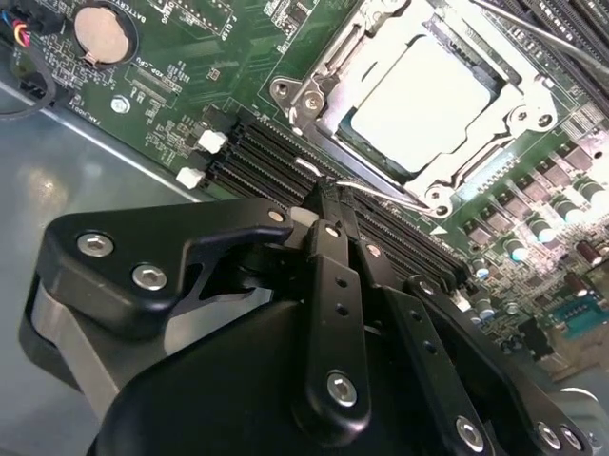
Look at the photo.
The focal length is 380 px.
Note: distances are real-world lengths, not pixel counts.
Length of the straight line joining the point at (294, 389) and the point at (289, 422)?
Straight-line distance, the point at (294, 389) to the point at (289, 422): 5 mm.

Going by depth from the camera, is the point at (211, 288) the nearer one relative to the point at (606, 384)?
Yep.

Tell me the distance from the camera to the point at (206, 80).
In this image, the depth of the point at (206, 80) is roughly 153 mm.

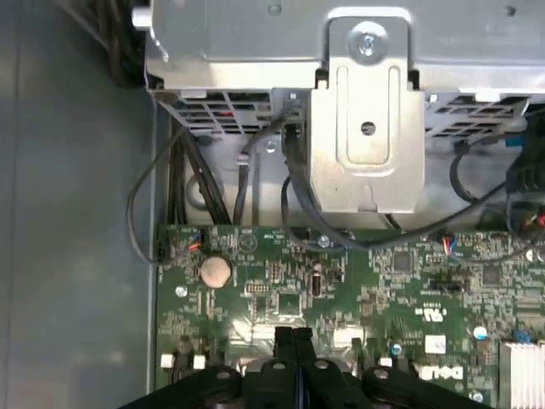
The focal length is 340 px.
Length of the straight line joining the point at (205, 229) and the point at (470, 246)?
Straight-line distance, the point at (205, 229) to the point at (470, 246): 174 mm.

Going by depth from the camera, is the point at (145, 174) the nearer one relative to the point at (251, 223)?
Yep.

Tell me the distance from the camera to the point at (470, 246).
In this image, the depth of the point at (470, 246) is roughly 221 mm.

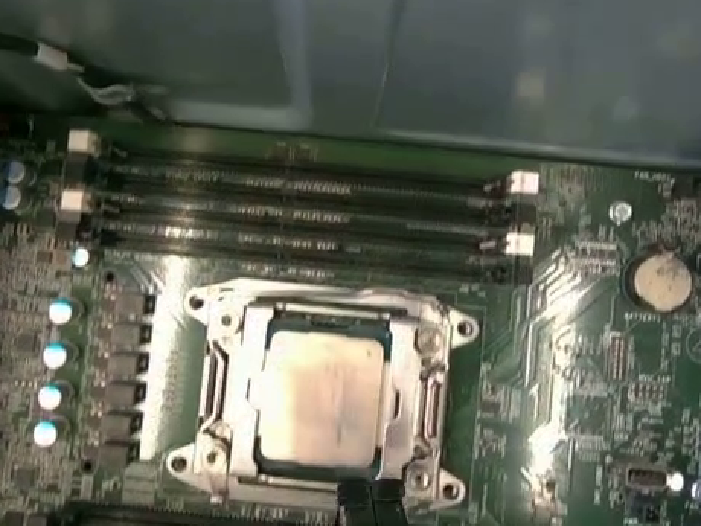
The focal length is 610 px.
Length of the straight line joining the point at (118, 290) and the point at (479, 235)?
Straight-line distance, the point at (118, 290) to the point at (479, 235): 127 mm.

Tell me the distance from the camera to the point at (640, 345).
In this image, the depth of the point at (640, 345) is roughly 213 mm.

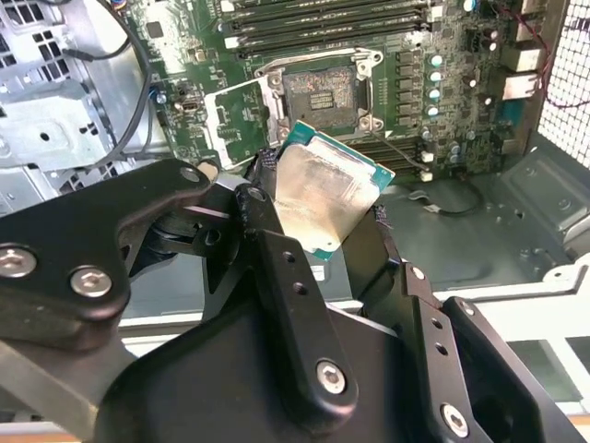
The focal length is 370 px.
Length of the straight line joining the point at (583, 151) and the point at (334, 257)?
Straight-line distance, the point at (583, 151) to the point at (334, 257): 180 mm.

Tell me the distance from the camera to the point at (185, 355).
In this image, the depth of the point at (185, 355) is roughly 61 mm.

